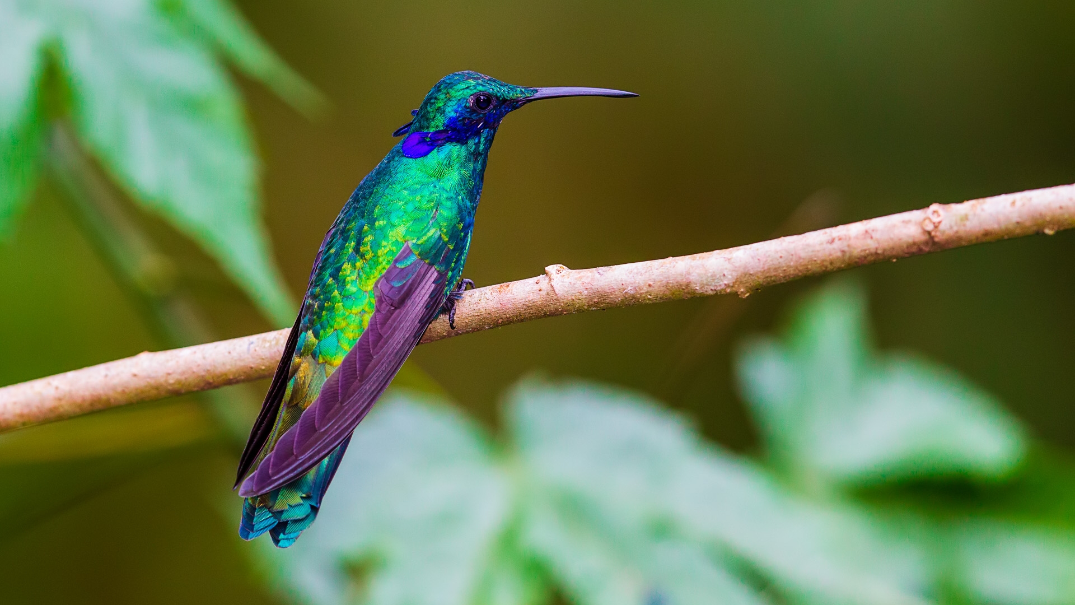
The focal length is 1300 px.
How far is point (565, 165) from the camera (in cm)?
48.8
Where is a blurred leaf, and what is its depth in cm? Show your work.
Pixel: (869, 404)
Edge pixels: (739, 354), (1019, 460)
Size in the image = sqrt((1019 - 739)**2 + (460 - 354)**2) = 299 px
True size ~ 8.7 cm
Distance from the camera = focal length * true size / size in the image = 1300 * 8.7 / 299 = 37.8 cm
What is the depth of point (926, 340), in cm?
51.7
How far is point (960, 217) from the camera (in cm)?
19.5
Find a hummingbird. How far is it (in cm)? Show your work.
Pixel: (376, 297)
Edge pixels: (247, 536), (492, 78)
Size in the image = sqrt((492 - 247)**2 + (536 - 78)**2) = 519 px
True size ~ 8.9 cm
Distance from the camera = focal length * true size / size in the image = 1300 * 8.9 / 519 = 22.3 cm
